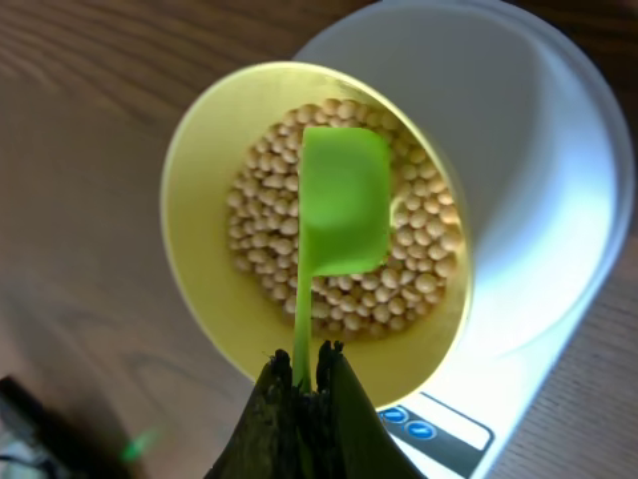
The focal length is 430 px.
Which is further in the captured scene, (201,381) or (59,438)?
(59,438)

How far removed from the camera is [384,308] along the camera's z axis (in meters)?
0.17

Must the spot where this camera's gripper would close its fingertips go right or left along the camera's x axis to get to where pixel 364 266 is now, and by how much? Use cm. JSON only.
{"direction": "right", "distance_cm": 1.8}

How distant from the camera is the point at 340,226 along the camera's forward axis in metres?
0.11

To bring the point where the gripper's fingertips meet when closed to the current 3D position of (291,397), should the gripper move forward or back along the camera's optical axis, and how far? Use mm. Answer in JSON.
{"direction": "back", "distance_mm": 17}

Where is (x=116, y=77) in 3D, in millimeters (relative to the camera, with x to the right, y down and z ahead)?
(-133, -106, 273)

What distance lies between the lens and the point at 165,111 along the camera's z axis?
0.26m

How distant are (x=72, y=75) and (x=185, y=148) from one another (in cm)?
20.9

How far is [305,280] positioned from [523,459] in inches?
6.93

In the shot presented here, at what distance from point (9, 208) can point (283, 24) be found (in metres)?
0.35

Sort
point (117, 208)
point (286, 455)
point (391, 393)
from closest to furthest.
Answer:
point (286, 455) < point (391, 393) < point (117, 208)

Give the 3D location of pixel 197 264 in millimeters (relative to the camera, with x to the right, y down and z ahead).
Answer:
(-49, 10, 171)

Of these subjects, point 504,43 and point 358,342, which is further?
point 358,342

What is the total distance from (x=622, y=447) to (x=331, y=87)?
192mm

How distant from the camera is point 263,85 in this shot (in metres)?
0.14

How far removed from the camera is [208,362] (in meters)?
0.31

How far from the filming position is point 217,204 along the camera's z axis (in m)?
0.17

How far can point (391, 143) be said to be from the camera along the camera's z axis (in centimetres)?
15.1

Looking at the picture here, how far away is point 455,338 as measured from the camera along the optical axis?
0.427ft

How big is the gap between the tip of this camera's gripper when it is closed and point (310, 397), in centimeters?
1.7

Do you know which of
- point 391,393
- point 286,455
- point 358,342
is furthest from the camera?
point 358,342

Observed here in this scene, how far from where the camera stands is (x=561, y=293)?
14.9 cm

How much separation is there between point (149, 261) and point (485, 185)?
0.809 feet

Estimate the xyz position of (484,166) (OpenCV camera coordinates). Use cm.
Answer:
(5.4, -2.4, 14.5)

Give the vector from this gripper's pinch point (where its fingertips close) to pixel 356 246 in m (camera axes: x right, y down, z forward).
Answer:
(0.016, -0.032, 0.018)

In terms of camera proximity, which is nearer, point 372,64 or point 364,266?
point 364,266

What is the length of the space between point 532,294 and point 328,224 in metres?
0.09
